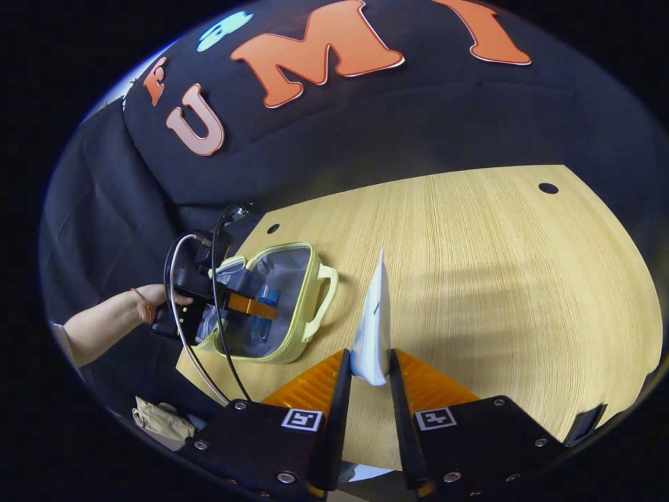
How far does pixel (520, 156) sit from the light wooden table located at (490, 265)? Roughly is fine.
Around 37 centimetres
How far does pixel (403, 371) sit from pixel (552, 240)? Roughly is fine.
Around 38 centimetres
How far does pixel (302, 223) sit from pixel (468, 196)? Roughly is fine.
Around 48 centimetres
How far does pixel (257, 268) sit from pixel (472, 192)? Roughly is fine.
Around 56 centimetres
